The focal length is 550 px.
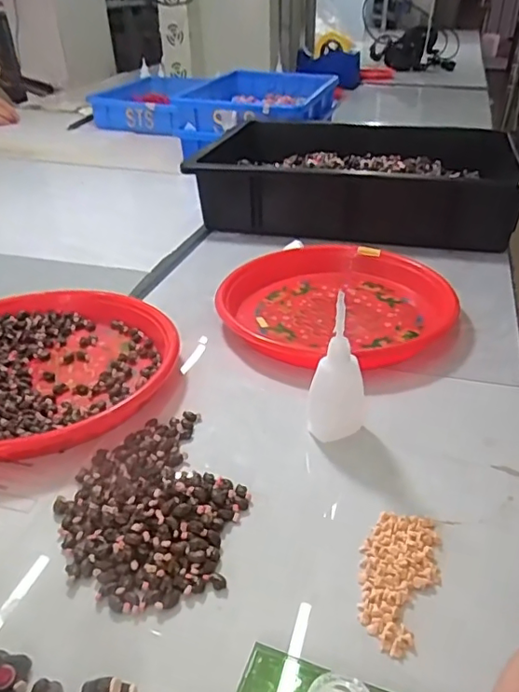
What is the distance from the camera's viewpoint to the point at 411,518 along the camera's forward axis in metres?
0.340

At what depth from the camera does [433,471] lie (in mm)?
381

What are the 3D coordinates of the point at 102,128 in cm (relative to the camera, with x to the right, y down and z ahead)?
(-33.8, -46.6, 128.0)

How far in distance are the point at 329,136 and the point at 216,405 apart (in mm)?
637

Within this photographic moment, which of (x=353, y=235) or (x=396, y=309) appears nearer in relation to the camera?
(x=396, y=309)

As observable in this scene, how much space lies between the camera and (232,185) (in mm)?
746

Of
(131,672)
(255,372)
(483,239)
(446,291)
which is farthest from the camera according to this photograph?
(483,239)

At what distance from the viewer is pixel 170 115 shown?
1223 mm

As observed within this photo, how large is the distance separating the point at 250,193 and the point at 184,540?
1.735 ft

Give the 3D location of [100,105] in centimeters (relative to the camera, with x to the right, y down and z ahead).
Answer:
(-33.6, -50.6, 126.3)

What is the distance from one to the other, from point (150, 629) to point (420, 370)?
317mm

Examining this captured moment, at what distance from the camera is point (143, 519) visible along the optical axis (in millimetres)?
338

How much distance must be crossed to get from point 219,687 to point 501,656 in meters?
0.148

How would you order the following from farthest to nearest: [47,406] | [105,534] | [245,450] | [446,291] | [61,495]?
[446,291]
[47,406]
[245,450]
[61,495]
[105,534]

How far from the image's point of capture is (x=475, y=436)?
41.5cm

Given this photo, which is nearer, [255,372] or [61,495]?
[61,495]

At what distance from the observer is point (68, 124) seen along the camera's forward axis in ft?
4.369

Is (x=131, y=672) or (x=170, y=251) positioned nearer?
(x=131, y=672)

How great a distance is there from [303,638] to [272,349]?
11.17 inches

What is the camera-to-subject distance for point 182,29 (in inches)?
61.67

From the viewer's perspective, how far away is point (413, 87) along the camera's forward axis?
6.017 ft

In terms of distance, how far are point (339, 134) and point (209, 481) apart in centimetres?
73.0

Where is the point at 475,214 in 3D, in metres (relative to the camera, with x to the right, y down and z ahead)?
(0.273, -0.162, 0.694)
